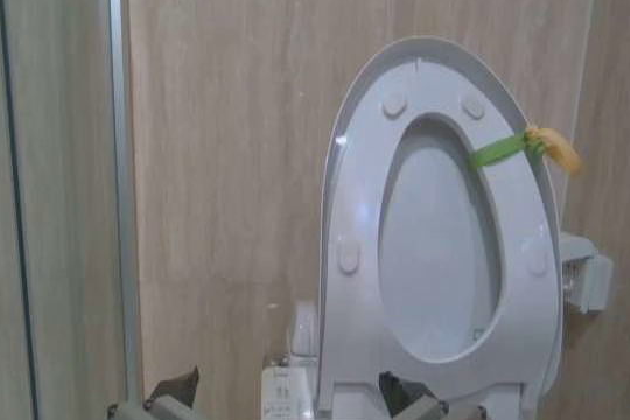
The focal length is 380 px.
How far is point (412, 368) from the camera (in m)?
0.601
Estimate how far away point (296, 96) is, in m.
0.882
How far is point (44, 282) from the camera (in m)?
0.612
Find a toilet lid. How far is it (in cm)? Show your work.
Pixel: (441, 285)
Edges: (322, 223), (555, 223)
Apparent size = 555 - 322 = 233 px
Real size ~ 37.1 cm
Depth = focal length * real size / apparent size = 380 * 37.1 / 233 = 60.5 cm
